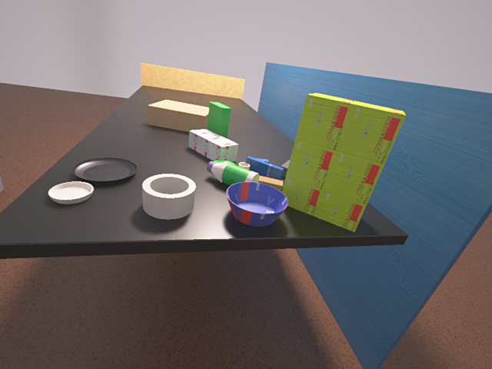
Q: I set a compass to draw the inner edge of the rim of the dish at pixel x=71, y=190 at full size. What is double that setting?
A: roughly 6.9 cm
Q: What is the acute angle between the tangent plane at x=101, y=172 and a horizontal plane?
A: roughly 0°
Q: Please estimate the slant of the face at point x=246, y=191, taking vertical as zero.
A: roughly 24°
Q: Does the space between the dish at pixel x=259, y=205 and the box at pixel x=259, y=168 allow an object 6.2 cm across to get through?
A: yes
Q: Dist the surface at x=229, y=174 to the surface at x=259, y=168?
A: roughly 12.5 cm
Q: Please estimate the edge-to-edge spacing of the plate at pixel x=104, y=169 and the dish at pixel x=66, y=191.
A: roughly 1.1 cm
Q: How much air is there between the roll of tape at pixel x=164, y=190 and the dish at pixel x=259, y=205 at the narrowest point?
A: roughly 6.4 cm
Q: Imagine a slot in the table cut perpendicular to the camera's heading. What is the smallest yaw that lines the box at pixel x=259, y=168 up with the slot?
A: roughly 30°
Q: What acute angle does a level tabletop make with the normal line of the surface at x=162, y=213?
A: roughly 0°
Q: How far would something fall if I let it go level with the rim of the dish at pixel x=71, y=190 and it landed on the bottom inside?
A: roughly 0.9 cm
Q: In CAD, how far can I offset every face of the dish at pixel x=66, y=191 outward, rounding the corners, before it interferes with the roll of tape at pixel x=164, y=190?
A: roughly 10.1 cm
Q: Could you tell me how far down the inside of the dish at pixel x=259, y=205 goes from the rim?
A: roughly 4.0 cm
